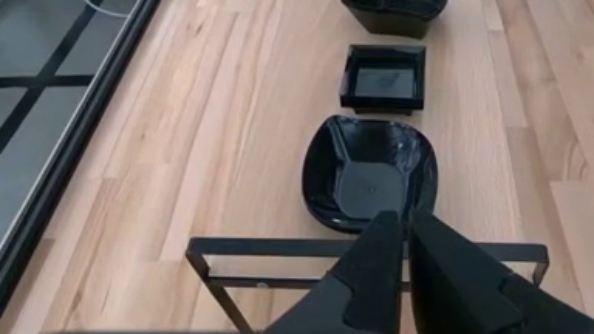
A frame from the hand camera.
<question>Okay, the spot at (436, 42) versus the spot at (152, 177): which one's closer to the camera?</question>
<answer>The spot at (436, 42).</answer>
<question>Is the leaf dish located at (368, 169) further away from the camera than the spot at (31, 328)?</question>
<answer>No.</answer>
<question>How far is the spot at (515, 78) from me, looking through this camera? Report lengths in cm. Round it. Say it as you would aloud.</question>
<answer>Sixty centimetres.</answer>
